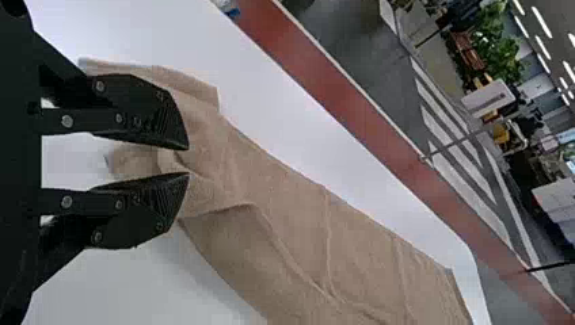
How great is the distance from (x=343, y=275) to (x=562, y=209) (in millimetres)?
8329

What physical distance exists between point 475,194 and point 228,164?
197.51 inches

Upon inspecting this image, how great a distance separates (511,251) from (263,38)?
4730 millimetres

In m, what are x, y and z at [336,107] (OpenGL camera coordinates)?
(0.432, 0.471, -2.576)

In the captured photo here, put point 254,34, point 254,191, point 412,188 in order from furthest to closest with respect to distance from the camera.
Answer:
point 412,188 > point 254,34 > point 254,191

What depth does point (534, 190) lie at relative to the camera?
6540 millimetres

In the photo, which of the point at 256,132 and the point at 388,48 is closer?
the point at 256,132

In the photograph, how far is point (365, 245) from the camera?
1.608ft

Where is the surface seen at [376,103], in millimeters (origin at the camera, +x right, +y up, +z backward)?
(1003, 653, -3317)

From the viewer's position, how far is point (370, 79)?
3.611m

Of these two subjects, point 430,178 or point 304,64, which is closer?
point 304,64

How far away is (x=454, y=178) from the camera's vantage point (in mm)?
4092

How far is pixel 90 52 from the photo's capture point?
1.120 feet

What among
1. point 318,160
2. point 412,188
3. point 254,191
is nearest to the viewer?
point 254,191

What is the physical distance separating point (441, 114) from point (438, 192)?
8.767 ft

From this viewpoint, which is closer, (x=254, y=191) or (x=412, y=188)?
(x=254, y=191)

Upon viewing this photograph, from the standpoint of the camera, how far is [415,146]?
3568mm

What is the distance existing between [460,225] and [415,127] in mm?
1364

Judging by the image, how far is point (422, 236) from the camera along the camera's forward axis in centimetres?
66.7

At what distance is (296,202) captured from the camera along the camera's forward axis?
1.429 ft

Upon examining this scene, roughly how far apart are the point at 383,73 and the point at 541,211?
565.5 cm

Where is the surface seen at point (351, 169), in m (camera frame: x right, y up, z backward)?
(0.130, -0.018, -0.596)

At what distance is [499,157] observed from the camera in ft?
24.014
